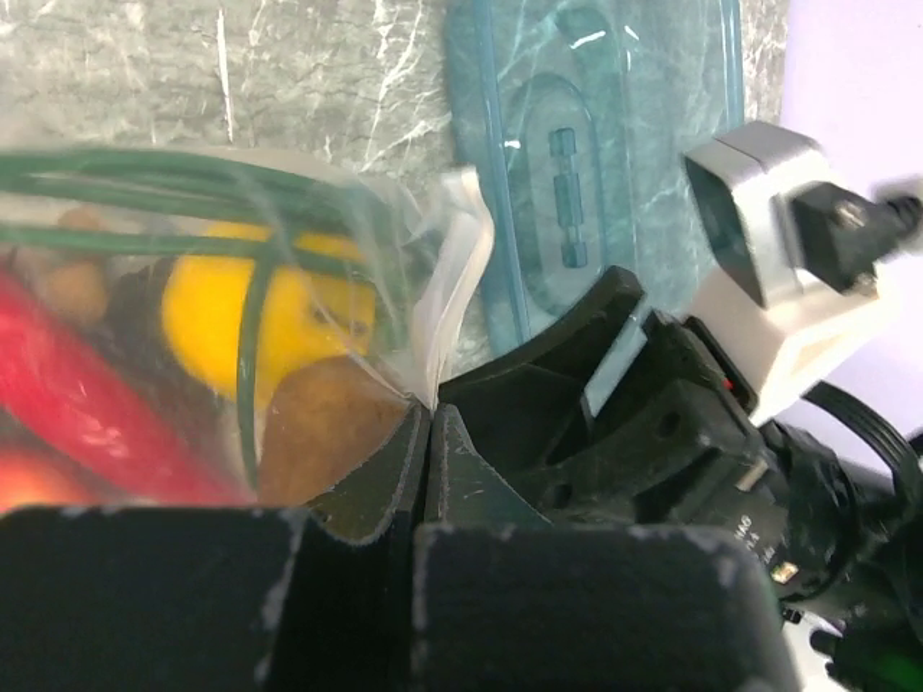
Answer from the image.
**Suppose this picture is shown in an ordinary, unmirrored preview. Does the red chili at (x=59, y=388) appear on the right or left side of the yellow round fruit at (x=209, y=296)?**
Left.

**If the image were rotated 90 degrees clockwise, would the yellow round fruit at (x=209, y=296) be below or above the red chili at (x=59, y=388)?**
Below.

